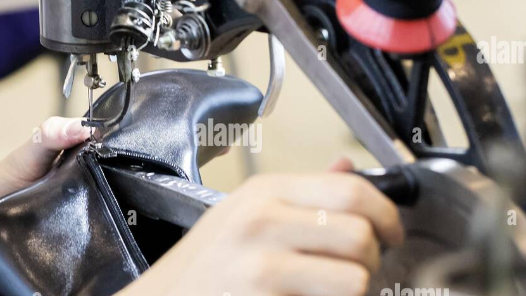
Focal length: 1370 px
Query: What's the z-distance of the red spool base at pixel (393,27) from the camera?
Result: roughly 855 mm
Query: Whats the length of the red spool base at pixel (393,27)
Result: roughly 73 mm
